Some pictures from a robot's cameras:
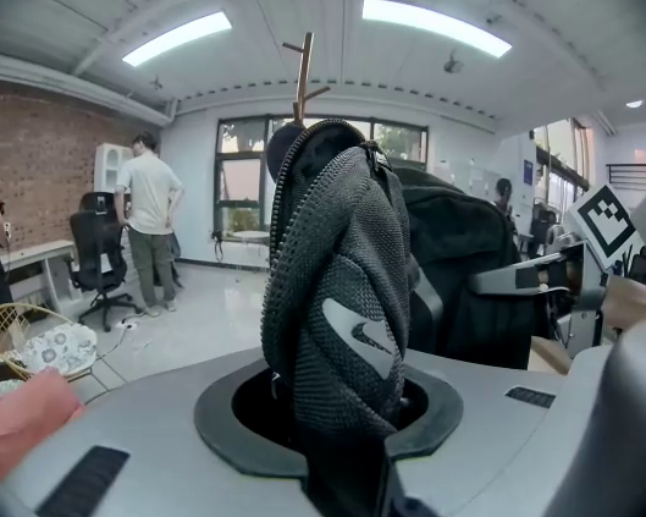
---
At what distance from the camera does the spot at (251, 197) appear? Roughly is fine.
I'd say 9ft.

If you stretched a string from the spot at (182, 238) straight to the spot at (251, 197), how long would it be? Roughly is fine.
Best guess: 5ft.

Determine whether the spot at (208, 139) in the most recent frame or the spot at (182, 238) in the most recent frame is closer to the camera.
The spot at (208, 139) in the most recent frame is nearer.

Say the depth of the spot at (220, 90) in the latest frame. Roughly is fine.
6ft.

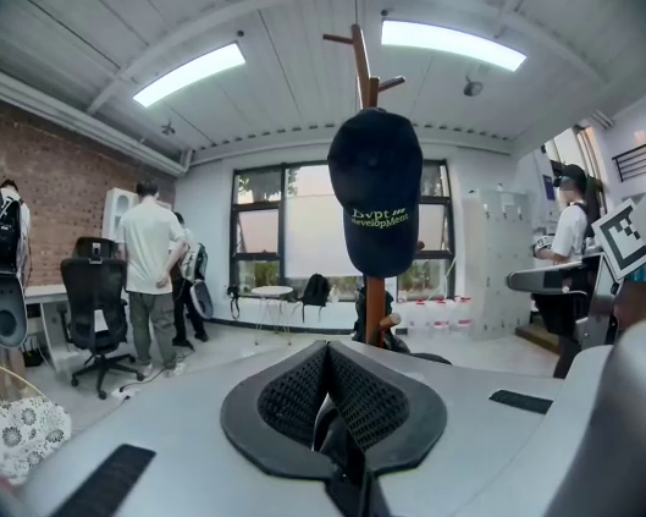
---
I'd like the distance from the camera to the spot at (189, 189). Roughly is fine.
Looks like 9ft.

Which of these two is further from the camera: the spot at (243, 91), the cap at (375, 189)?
I think the spot at (243, 91).

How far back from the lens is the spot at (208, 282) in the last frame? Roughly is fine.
Looks like 9ft.

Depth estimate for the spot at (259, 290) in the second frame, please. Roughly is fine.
Looks like 7ft.

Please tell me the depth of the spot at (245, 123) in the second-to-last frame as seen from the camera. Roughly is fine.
8ft.

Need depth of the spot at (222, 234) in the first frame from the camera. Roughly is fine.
I'd estimate 10ft.

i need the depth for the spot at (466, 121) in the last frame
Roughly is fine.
About 6ft.

